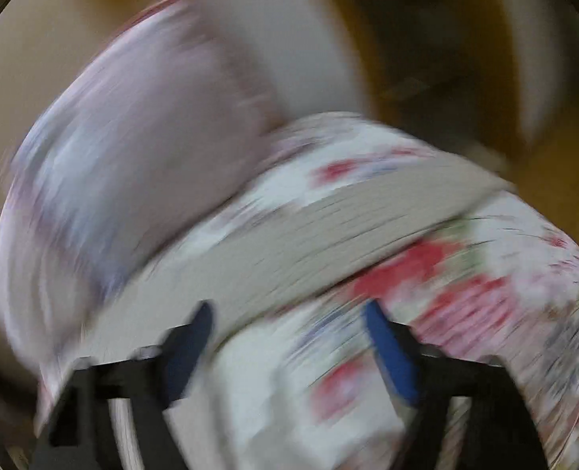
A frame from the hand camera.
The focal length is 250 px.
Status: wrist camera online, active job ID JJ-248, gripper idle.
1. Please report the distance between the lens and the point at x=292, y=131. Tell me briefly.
44.8 cm, roughly.
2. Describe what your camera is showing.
A blurry close-up shows a pale pillow-like object and a light strip of fabric on white cloth with a red and pink pattern, with dark gripper fingers at the bottom edge.
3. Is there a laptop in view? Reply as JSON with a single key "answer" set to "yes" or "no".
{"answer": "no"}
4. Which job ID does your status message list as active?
The active job ID is JJ-248.
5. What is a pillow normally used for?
Resting your head on
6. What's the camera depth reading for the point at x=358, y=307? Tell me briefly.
About 18.3 cm.
